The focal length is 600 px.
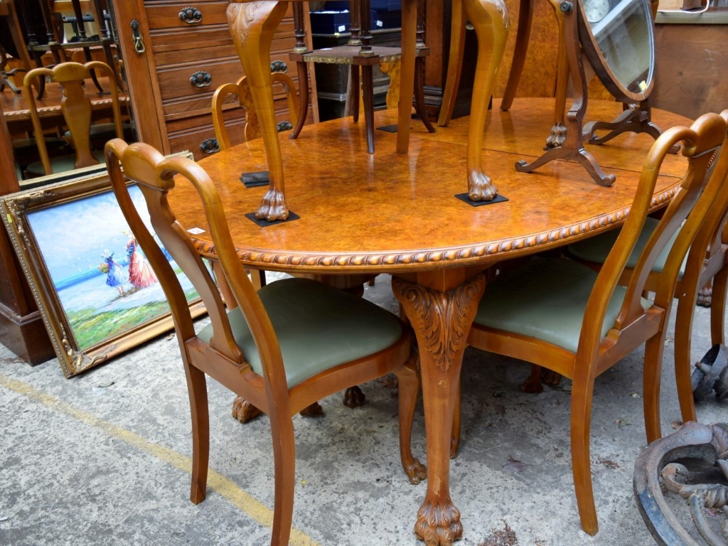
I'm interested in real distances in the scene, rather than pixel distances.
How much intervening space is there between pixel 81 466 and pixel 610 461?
1.74m

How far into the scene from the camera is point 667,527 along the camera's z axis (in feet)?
4.32

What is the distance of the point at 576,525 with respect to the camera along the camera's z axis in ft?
5.44

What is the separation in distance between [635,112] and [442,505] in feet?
4.62

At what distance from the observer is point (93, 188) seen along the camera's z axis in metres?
2.65

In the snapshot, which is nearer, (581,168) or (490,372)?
(581,168)

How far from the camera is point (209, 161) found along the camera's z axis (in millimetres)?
2115

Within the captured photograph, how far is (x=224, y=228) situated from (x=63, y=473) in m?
1.31

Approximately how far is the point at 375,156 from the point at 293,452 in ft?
3.48

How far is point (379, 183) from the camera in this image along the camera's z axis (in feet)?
5.85

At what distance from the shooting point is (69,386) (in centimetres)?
247

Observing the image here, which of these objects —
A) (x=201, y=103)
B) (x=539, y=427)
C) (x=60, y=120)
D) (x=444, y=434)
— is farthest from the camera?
(x=201, y=103)

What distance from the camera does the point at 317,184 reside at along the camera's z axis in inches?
70.5

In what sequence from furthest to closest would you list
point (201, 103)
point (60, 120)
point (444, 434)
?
point (201, 103)
point (60, 120)
point (444, 434)

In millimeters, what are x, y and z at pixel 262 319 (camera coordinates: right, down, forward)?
(-219, 101, 1303)

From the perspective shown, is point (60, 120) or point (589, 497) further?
point (60, 120)

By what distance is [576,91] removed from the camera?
1.71 m

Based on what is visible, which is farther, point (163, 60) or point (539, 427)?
point (163, 60)

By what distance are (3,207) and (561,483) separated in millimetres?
2269

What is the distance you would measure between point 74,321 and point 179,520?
118 cm

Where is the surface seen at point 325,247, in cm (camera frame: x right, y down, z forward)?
(-9, -6, 134)

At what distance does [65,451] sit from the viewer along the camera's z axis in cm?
210

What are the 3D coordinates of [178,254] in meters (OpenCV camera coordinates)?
(-0.43, -0.04, 1.39)
